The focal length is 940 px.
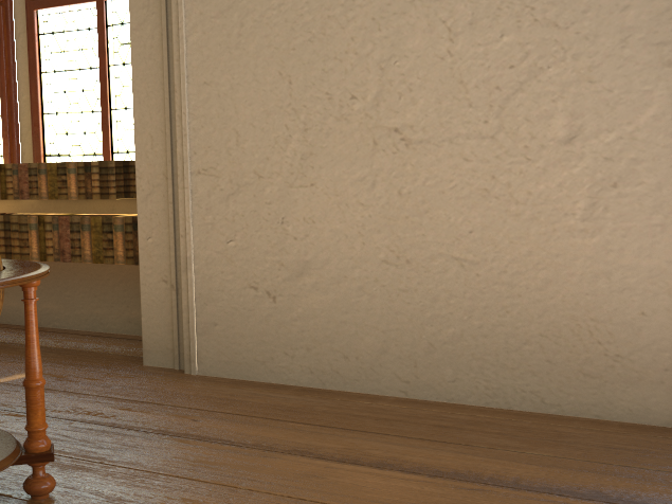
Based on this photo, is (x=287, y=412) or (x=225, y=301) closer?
(x=287, y=412)

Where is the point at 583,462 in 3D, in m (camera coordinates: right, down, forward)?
(1.12, 0.95, 4.33)

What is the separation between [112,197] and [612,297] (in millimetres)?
3658

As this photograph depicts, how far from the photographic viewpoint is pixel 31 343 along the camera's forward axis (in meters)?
3.84

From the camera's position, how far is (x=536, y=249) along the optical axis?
5.10 meters

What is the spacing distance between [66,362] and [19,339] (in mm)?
1155

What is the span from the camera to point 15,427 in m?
4.99

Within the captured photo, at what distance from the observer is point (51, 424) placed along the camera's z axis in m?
5.04

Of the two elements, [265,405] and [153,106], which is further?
[153,106]

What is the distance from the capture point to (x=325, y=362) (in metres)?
5.74

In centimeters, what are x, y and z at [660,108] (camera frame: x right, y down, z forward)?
(161, -71, 475)

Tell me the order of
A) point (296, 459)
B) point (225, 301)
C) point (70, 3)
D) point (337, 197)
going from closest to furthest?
point (296, 459) → point (337, 197) → point (225, 301) → point (70, 3)

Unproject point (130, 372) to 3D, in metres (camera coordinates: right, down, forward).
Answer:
(-1.39, 0.82, 6.30)

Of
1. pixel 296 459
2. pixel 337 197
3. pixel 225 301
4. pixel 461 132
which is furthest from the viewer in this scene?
pixel 225 301

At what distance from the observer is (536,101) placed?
5.02 meters

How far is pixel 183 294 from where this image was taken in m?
6.19

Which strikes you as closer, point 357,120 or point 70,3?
point 357,120

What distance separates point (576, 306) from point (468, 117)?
1.17 m

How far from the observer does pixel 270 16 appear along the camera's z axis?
5.70m

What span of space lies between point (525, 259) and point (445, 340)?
661 mm

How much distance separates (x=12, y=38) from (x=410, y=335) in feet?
15.4

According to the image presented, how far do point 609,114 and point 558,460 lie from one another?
5.79ft

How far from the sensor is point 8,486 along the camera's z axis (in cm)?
406
